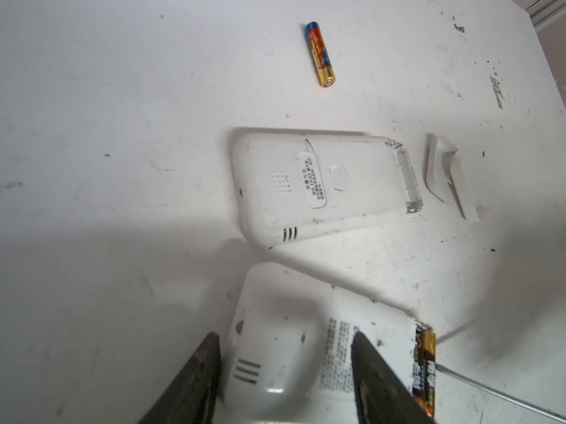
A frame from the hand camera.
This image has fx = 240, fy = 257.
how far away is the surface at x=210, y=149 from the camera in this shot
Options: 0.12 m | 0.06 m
0.12 m
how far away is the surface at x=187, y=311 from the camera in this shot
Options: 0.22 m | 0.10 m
0.10 m
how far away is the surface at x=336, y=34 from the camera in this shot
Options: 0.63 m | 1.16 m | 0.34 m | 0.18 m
0.18 m
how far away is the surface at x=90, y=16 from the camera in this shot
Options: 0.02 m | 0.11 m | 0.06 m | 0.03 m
0.11 m
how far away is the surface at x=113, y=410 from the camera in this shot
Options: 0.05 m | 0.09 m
0.09 m
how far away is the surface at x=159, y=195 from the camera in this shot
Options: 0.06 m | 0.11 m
0.11 m
